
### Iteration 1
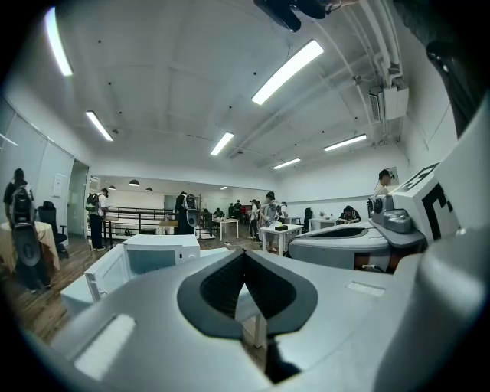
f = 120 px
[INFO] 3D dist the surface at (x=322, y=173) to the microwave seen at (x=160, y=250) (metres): 5.33
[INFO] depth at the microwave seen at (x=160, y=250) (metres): 0.51

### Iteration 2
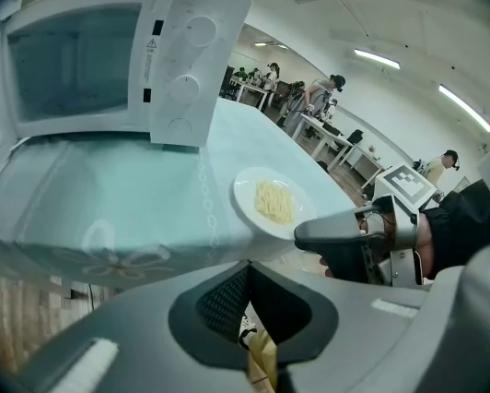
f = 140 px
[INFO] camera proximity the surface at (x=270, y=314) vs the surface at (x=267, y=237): surface at (x=270, y=314)
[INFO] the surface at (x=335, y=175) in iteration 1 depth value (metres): 3.73
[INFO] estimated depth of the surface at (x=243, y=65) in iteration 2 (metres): 3.46
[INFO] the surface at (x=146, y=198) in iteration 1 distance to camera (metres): 4.00
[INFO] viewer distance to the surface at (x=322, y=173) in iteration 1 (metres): 4.22
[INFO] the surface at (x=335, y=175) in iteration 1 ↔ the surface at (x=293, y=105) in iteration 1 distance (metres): 3.14
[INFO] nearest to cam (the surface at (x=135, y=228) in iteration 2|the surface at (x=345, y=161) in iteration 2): surface at (x=135, y=228) in iteration 2
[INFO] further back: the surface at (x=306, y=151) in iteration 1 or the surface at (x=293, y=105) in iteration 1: surface at (x=306, y=151) in iteration 1
